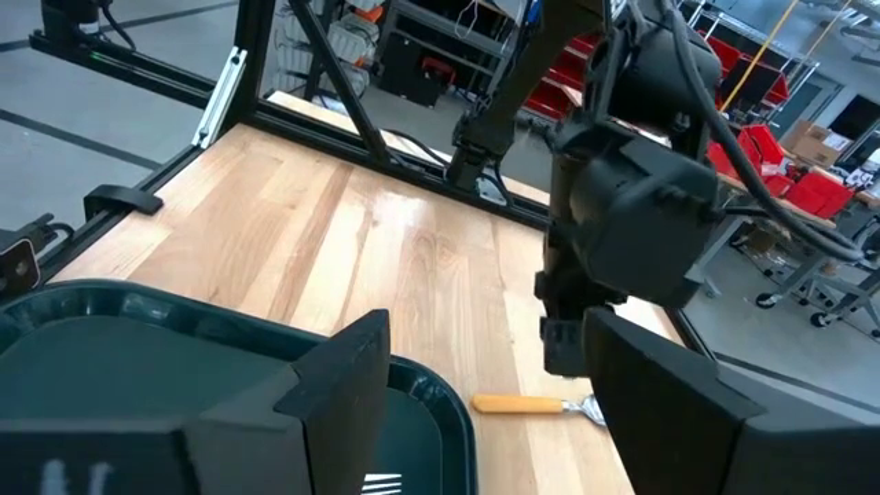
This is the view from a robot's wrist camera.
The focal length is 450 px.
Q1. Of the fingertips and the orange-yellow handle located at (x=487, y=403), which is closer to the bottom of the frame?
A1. the orange-yellow handle located at (x=487, y=403)

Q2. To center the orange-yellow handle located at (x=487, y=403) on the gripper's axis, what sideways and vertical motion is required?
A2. right: 3.1 cm; down: 21.8 cm

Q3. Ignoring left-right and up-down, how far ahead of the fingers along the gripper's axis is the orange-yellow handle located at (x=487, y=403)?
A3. 23.5 cm

